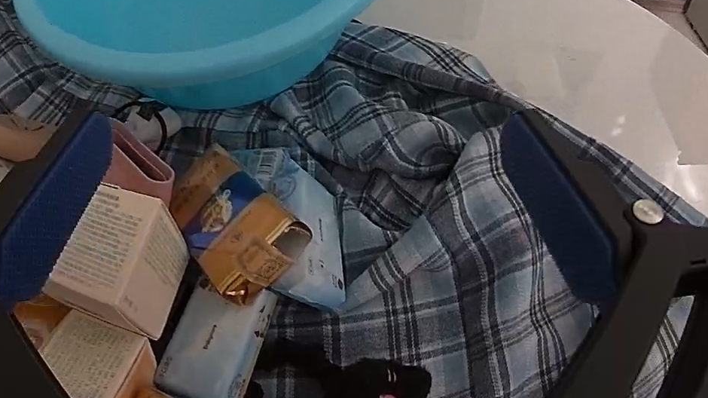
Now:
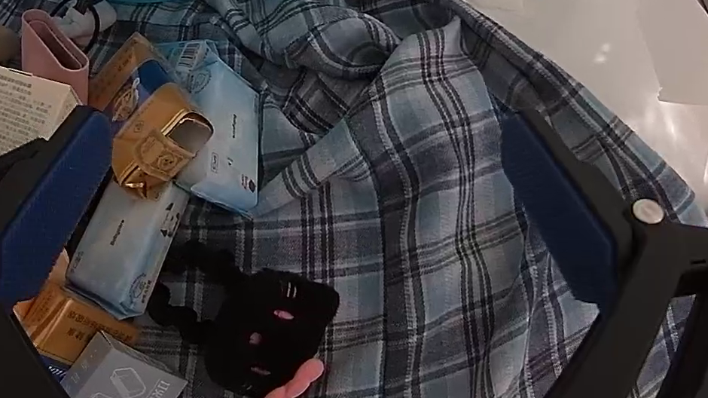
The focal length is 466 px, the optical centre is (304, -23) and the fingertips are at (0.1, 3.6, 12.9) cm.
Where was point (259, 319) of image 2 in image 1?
out of view
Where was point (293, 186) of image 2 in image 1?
[380, 281]
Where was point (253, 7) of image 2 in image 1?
[319, 114]
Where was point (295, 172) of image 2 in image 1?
[382, 268]
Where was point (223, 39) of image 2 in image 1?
[294, 145]
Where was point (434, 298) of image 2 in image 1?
[516, 367]
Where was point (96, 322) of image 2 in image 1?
out of view
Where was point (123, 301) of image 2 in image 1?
out of view
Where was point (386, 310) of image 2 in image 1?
[472, 384]
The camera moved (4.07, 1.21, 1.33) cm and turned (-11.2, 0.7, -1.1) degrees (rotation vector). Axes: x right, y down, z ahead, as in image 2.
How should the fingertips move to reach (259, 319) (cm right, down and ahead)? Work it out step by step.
Match in image 1: out of view, so can't triangulate
Depth by eye ≈ 15.6 cm
Right of the camera ≈ -1.9 cm
Down from the camera ≈ 14.3 cm
From the fingertips = (right, down, depth) - fingertips = (-1.9, 14.3, 15.6) - (0.1, 3.6, 12.9) = (-2.0, 10.7, 2.7) cm
Between the fingers? no
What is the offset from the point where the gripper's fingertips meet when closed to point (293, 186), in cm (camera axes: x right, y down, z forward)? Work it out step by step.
Match in image 1: (380, 281)
Lens distortion: too large to triangulate
Depth by eye ≈ 22.1 cm
Right of the camera ≈ -0.6 cm
Down from the camera ≈ 10.7 cm
From the fingertips = (right, down, depth) - fingertips = (-0.6, 10.7, 22.1) - (0.1, 3.6, 12.9) = (-0.7, 7.1, 9.2) cm
Between the fingers? no
